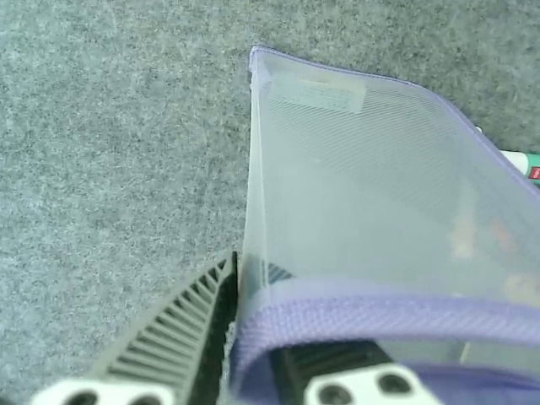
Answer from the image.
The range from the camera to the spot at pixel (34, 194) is 25.9 cm.
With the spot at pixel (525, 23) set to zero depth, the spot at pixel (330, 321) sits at -17.9 cm.
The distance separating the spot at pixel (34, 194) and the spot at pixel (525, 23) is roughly 35.9 cm.
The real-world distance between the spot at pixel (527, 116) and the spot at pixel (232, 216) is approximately 21.8 cm.
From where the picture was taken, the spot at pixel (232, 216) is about 26.3 cm away.
